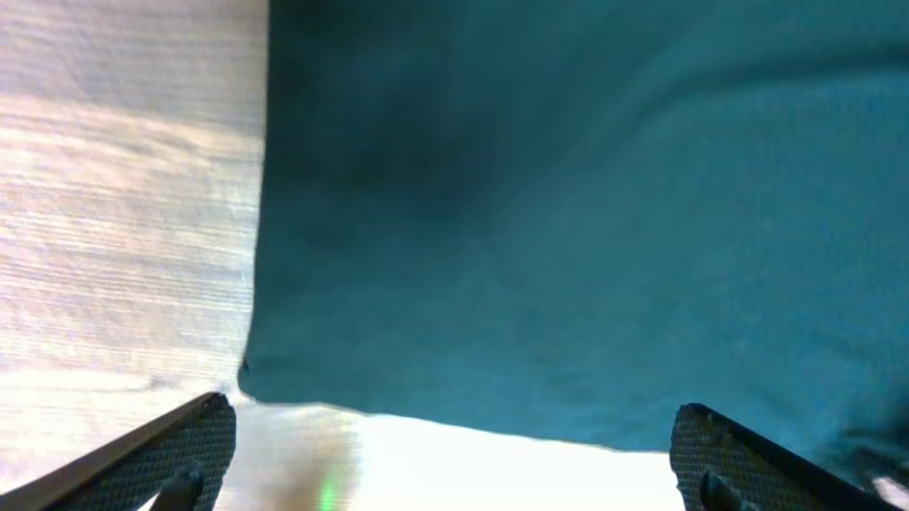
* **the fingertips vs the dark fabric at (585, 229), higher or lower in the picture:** lower
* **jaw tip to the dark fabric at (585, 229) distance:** 6 in
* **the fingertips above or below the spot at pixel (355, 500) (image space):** above
